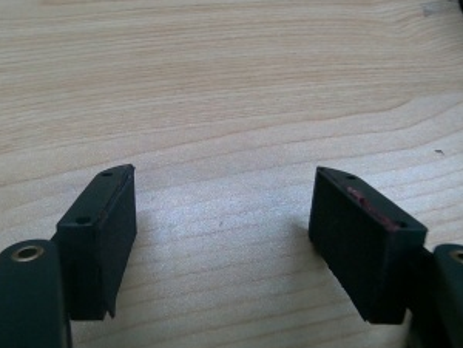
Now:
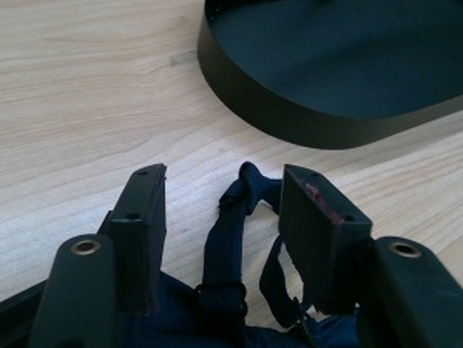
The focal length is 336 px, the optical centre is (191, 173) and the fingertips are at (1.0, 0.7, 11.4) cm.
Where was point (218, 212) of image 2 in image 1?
out of view
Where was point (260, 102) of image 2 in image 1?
out of view
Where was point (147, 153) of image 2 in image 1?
[410, 118]
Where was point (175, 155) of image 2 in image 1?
[452, 124]
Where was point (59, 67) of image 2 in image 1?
[283, 6]
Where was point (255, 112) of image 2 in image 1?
out of view
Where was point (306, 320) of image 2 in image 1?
out of view
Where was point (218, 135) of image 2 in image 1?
out of view
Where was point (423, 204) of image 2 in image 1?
out of view
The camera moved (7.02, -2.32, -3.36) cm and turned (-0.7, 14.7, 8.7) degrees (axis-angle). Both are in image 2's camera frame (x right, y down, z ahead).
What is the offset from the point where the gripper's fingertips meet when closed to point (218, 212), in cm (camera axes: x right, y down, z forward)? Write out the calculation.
In image 1: out of view, so can't triangulate
Depth by eye ≈ 17.0 cm
Right of the camera = (x - centre x) · depth / focal length = (218 - 191) · 17.0 / 336 = 1.4 cm
Down from the camera = (y - centre y) · depth / focal length = (212 - 173) · 17.0 / 336 = 2.0 cm
Offset = (right, down, depth) - fingertips = (1.4, 2.0, 17.0) - (1.0, 0.7, 11.4) = (0.4, 1.3, 5.6) cm
Is that point where the fingertips would close? no
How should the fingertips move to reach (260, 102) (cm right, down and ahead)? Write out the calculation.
In image 1: out of view, so can't triangulate
Depth by eye ≈ 18.6 cm
Right of the camera = (x - centre x) · depth / focal length = (260 - 191) · 18.6 / 336 = 3.8 cm
Down from the camera = (y - centre y) · depth / focal length = (102 - 173) · 18.6 / 336 = -3.9 cm
Offset = (right, down, depth) - fingertips = (3.8, -3.9, 18.6) - (1.0, 0.7, 11.4) = (2.8, -4.6, 7.2) cm
Is that point where the fingertips would close? no
